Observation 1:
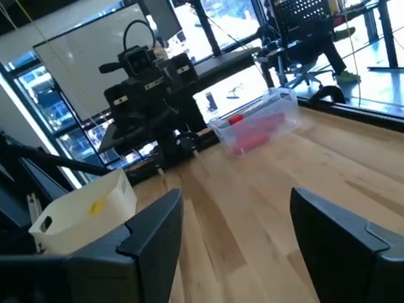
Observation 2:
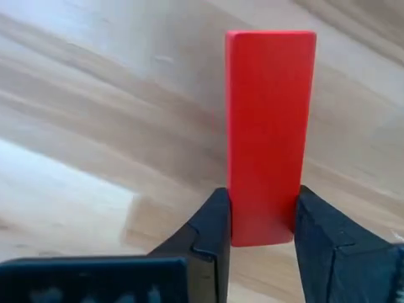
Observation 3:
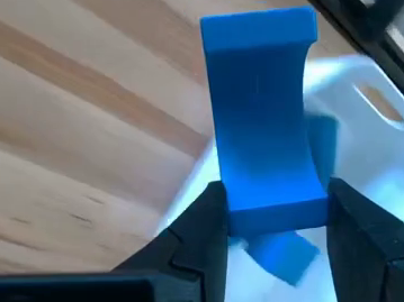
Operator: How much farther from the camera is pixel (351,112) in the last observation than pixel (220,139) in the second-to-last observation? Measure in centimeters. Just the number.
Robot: 14.4
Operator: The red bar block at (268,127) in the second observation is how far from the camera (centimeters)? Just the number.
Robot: 8.2
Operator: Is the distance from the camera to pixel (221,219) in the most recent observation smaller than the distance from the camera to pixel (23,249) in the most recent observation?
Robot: Yes
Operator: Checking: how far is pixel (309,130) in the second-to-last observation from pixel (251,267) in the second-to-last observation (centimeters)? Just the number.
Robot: 8.3
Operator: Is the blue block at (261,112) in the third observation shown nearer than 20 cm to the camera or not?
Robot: Yes
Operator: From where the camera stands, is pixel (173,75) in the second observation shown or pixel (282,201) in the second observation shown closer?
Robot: pixel (282,201) in the second observation shown
